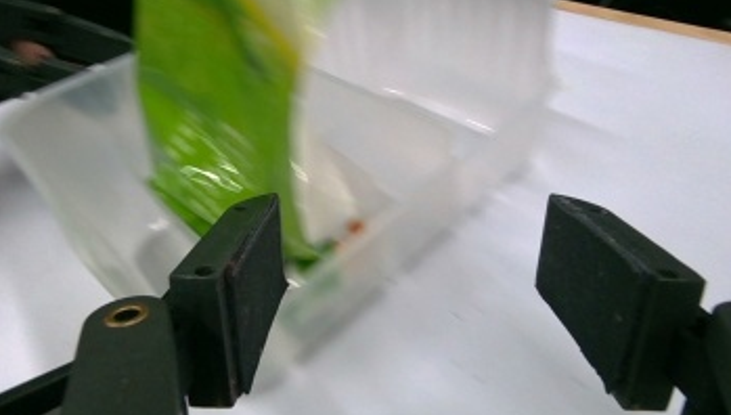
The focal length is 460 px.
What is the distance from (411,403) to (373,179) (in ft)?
0.425

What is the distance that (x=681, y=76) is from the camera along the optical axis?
31.2 cm

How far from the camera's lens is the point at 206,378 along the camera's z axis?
0.239 feet

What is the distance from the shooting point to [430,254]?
0.740 feet

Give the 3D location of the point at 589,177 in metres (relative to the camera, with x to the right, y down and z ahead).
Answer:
(0.126, -0.017, 0.252)

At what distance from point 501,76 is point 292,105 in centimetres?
16.5

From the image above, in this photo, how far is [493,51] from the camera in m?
0.260

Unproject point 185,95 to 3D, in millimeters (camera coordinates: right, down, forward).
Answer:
(-67, -42, 171)

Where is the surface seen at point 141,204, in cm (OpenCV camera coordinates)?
(-12.2, -0.2, 24.9)

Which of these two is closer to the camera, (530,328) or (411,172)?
(530,328)

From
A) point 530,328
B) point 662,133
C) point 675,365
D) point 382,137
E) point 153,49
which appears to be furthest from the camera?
point 662,133

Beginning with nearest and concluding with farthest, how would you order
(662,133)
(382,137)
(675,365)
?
(675,365) → (382,137) → (662,133)

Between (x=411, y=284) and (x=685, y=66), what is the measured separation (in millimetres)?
271

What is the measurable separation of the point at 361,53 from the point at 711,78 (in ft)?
0.788

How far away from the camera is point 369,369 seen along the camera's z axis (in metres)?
0.188

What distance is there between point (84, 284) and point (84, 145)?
0.253 ft

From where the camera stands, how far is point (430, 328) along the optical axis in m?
0.198

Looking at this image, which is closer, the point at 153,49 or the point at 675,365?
the point at 675,365

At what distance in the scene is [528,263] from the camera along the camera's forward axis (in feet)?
0.708

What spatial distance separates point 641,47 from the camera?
1.139 ft

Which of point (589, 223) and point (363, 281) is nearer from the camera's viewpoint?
point (589, 223)

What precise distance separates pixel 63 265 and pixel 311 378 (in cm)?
16.6

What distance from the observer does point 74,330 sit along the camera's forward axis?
223 mm
